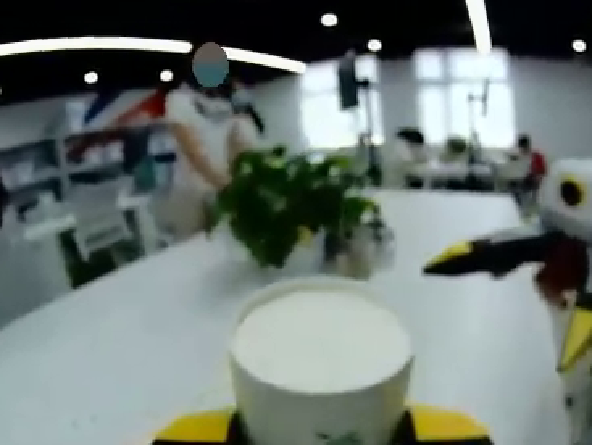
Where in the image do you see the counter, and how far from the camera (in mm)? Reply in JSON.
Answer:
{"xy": [33, 415], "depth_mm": 366}

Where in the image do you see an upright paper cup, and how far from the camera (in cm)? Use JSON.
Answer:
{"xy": [323, 408], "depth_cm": 7.0}

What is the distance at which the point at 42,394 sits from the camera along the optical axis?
0.421 metres

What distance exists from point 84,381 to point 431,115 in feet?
17.766

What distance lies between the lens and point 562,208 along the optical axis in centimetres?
22.5

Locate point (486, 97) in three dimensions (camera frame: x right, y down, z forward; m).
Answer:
(1.590, -1.113, 2.477)

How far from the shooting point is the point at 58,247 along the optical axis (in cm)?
226.3

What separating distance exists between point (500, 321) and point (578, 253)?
0.347m

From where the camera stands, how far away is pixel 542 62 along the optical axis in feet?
12.231

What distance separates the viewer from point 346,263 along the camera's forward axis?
793mm

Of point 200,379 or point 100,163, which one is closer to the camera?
point 200,379

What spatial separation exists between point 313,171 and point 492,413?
0.587 meters

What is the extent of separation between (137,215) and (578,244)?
9.892ft

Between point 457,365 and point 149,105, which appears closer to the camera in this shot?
point 457,365

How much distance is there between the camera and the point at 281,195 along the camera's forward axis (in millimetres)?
697

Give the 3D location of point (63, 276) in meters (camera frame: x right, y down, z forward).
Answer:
(-1.876, 0.373, 2.289)

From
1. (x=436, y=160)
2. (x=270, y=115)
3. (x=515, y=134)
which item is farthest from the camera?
(x=270, y=115)

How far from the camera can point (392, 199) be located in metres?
1.689

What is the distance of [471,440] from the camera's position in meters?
0.068
